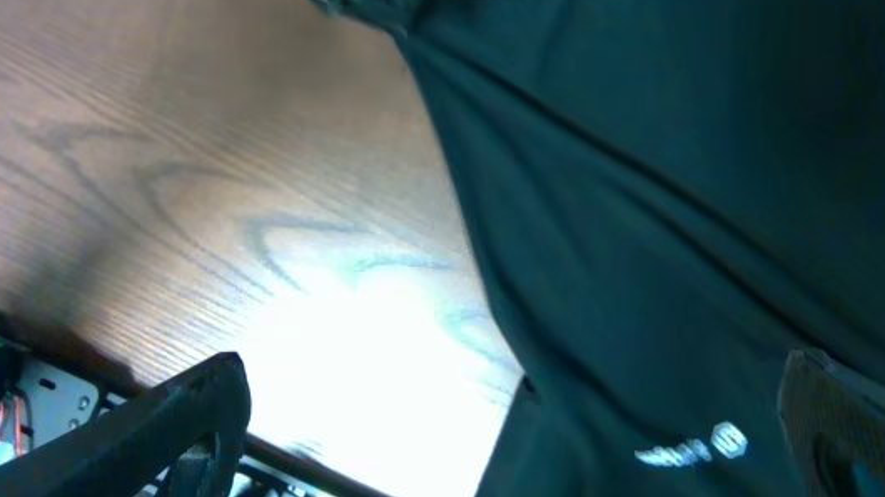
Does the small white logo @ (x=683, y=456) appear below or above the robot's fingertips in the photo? below
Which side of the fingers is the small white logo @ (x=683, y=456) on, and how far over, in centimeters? right 14.2 cm
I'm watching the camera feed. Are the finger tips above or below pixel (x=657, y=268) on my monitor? below
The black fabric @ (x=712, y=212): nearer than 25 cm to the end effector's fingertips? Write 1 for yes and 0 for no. 0
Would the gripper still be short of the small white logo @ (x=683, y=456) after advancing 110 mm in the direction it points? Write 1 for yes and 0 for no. 1
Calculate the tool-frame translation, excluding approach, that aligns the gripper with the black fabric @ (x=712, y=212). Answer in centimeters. right 17.3 cm, down 13.6 cm
